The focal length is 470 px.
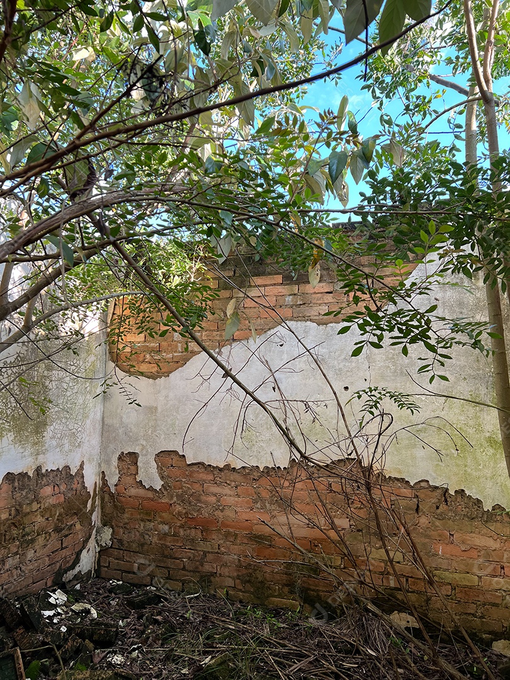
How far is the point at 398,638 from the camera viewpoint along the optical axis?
2473mm

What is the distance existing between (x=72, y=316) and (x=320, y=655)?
8.03 ft

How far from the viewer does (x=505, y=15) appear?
2494 millimetres

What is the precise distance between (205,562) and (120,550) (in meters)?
0.70

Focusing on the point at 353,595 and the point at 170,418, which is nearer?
the point at 353,595

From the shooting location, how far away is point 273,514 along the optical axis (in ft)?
10.0

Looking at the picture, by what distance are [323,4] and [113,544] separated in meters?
3.52

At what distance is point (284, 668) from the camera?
2248mm

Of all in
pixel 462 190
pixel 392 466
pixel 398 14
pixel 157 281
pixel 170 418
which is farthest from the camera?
pixel 170 418

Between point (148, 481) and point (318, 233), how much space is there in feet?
7.75

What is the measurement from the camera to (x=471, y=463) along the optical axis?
8.77 ft

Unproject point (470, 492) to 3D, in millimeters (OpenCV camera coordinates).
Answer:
(1216, 864, 2660)

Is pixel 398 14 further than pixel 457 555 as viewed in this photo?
No

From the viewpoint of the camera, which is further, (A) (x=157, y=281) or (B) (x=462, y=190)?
(A) (x=157, y=281)

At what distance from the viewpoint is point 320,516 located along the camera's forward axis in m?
2.97

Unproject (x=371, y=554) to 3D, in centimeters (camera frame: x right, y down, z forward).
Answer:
(70, 128, 281)

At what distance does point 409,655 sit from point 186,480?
5.56 feet

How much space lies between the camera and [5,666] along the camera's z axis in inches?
86.8

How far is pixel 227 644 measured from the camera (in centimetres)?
249

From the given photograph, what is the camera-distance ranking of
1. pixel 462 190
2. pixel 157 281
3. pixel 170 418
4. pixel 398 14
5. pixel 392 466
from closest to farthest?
pixel 398 14
pixel 462 190
pixel 157 281
pixel 392 466
pixel 170 418

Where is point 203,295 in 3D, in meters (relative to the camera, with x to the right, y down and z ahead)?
(-0.37, -0.31, 3.32)

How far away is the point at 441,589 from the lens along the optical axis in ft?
8.68

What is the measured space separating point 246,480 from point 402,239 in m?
2.07
